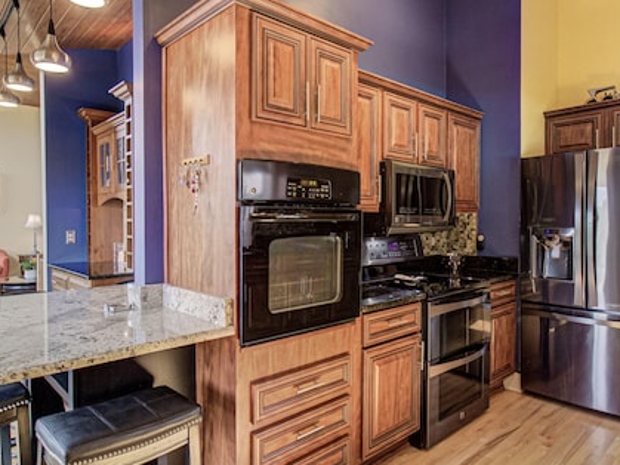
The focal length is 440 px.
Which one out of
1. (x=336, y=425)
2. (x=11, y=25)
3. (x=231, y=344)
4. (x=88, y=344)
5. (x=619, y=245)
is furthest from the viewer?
(x=11, y=25)

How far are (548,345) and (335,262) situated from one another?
2211mm

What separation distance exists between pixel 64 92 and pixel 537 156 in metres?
4.59

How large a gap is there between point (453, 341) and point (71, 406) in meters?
2.16

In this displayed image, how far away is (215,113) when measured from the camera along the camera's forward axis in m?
1.88

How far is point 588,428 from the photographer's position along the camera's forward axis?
9.55ft

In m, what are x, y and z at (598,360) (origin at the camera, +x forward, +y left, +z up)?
(3.08, -2.06, -0.92)

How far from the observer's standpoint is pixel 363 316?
2.30 m

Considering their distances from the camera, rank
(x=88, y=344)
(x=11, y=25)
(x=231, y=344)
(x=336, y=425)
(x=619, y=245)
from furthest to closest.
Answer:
(x=11, y=25) > (x=619, y=245) > (x=336, y=425) > (x=231, y=344) > (x=88, y=344)

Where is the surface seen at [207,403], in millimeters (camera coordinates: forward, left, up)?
(1963, 458, -768)

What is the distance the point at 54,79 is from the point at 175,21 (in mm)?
3278

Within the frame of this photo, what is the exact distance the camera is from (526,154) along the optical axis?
3582mm

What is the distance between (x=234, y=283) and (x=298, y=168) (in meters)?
0.56

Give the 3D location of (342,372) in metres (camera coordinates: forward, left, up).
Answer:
(2.17, -0.16, -0.70)

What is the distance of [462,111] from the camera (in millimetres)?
3563

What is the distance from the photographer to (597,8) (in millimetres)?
3914

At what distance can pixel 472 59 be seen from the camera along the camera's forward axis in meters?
3.89

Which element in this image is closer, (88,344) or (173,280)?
(88,344)

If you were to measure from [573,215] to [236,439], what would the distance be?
282cm

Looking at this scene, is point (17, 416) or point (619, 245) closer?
point (17, 416)

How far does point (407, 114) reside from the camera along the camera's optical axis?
3075mm

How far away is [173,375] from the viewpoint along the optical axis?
1983 millimetres

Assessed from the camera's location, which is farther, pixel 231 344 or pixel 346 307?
pixel 346 307
